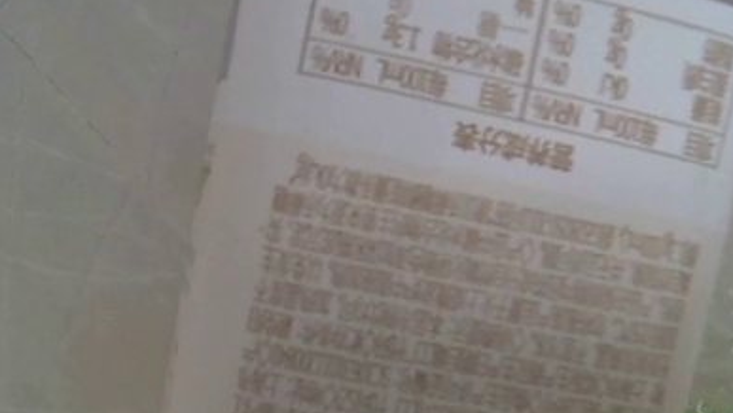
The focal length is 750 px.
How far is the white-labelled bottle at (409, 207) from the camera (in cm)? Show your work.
Real size ≈ 4.2 cm
Edge pixels: (211, 168), (714, 267)
Apparent size = sqrt((714 - 211)^2 + (267 - 168)^2) = 513 px
Depth = focal length * real size / apparent size = 750 * 4.2 / 513 = 6.1 cm
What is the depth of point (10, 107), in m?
0.12
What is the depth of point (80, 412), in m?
0.12
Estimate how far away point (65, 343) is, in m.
0.12
